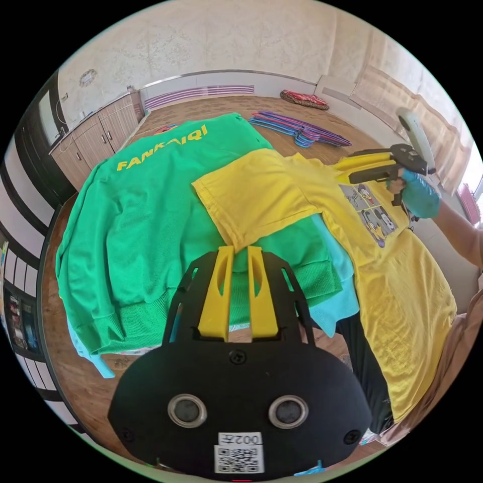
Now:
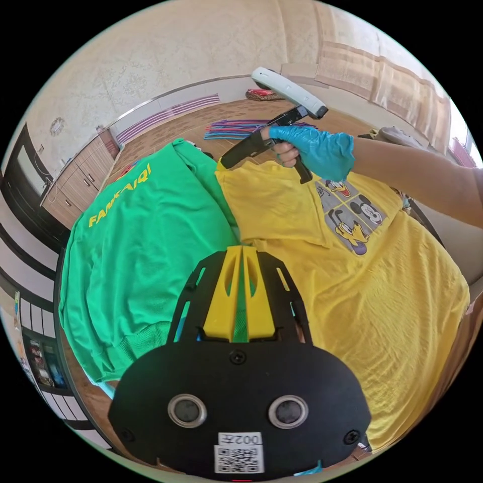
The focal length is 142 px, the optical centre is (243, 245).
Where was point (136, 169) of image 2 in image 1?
[184, 128]
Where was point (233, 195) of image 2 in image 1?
[299, 175]
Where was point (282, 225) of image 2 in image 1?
[336, 208]
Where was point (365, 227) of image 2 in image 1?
[384, 229]
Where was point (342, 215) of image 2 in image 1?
[370, 216]
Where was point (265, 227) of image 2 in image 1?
[326, 205]
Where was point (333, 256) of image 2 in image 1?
[366, 242]
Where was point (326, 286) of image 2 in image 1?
[363, 261]
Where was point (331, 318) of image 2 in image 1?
[366, 287]
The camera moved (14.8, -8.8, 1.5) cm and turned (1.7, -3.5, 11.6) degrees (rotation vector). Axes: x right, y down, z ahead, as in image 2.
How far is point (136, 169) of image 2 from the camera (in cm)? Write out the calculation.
In image 1: (184, 128)
Lens distortion: too large to triangulate
Depth by eye ≈ 44.8 cm
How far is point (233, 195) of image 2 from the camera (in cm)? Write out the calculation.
In image 1: (299, 175)
Lens distortion: too large to triangulate
Depth by eye ≈ 31.0 cm
